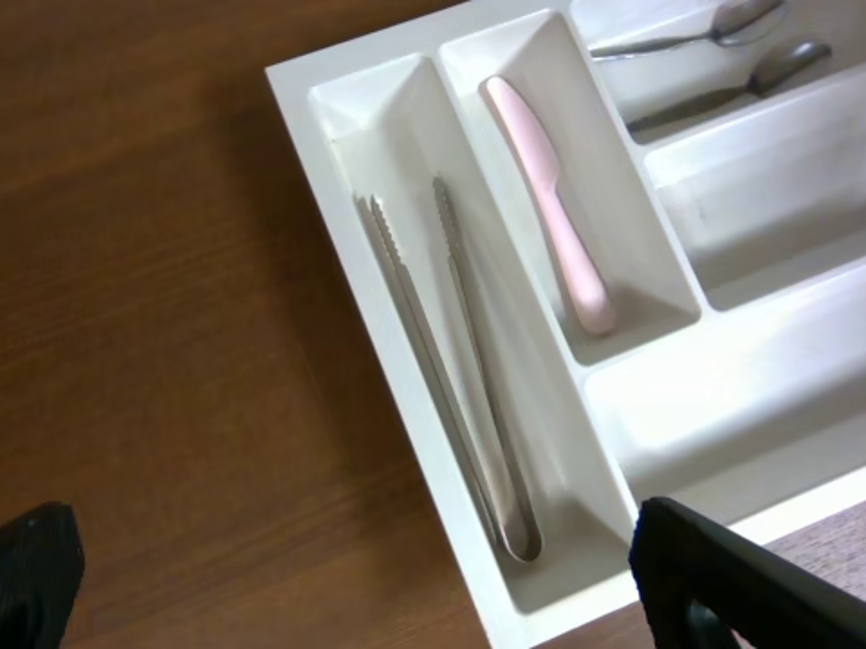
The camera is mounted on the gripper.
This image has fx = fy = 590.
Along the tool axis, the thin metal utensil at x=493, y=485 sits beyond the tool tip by 7.7 inches.
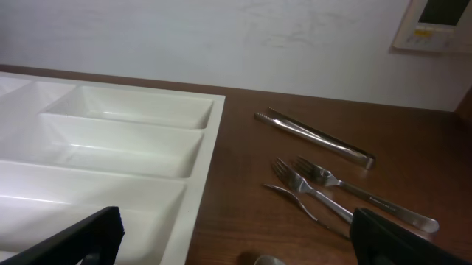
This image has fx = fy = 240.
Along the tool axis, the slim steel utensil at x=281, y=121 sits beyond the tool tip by 14.5 inches.
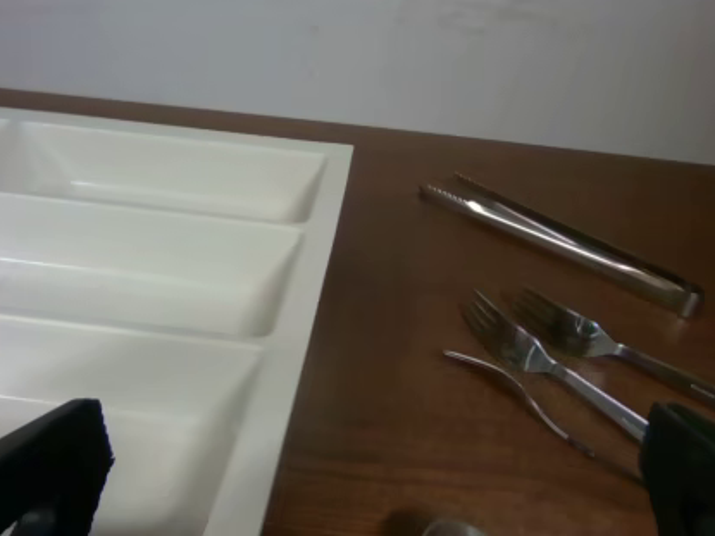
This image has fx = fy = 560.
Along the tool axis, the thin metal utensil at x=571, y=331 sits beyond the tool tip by 8.5 inches.
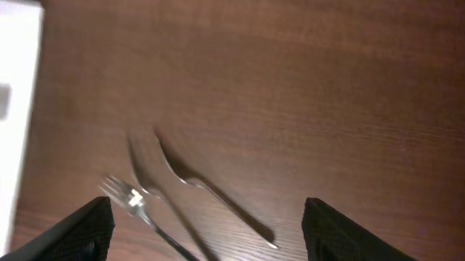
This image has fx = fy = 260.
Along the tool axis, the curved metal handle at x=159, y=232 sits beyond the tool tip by 5.9 inches.
